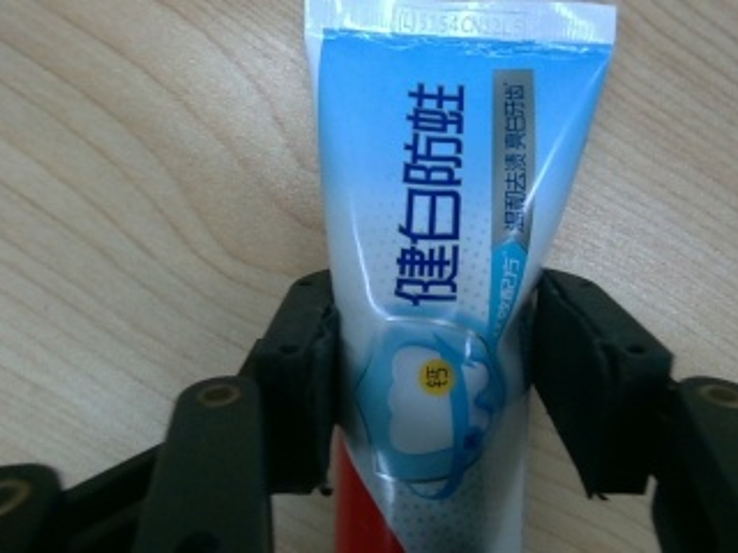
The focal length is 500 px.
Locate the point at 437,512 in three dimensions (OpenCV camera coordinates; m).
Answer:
(0.010, 0.034, 0.072)

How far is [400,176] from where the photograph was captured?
0.251 ft

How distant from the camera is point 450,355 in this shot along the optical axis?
2.91 inches

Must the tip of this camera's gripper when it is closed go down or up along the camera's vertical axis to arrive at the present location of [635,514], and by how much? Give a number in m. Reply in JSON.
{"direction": "down", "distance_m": 0.048}

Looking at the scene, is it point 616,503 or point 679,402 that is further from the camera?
point 616,503

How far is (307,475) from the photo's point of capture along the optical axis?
0.07 m

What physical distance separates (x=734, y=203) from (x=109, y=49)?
0.14 metres

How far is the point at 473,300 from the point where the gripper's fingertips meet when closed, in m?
0.04

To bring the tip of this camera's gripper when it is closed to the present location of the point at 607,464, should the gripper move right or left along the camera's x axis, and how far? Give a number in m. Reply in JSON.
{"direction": "right", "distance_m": 0.018}

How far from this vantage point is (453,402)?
0.240 feet

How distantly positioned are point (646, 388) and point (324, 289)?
2.01 inches

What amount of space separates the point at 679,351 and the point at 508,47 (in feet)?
0.25

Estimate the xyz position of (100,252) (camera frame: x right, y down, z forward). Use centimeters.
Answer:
(-5.8, -0.5, 11.1)

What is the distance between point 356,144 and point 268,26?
0.150ft

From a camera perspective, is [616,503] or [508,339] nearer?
[508,339]

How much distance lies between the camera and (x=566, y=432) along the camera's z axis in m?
0.08

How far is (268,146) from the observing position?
107 mm

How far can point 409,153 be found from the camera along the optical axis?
0.08 metres

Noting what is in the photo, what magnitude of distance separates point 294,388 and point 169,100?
7.2 centimetres

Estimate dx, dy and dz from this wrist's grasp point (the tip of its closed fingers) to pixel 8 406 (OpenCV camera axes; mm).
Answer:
(-95, 22, 3)

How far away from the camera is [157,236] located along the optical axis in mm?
110

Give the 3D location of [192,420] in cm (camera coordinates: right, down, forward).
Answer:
(-2.1, 1.8, 6.2)

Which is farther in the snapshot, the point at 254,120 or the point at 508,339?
the point at 254,120

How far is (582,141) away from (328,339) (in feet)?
0.17

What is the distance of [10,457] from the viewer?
116 mm
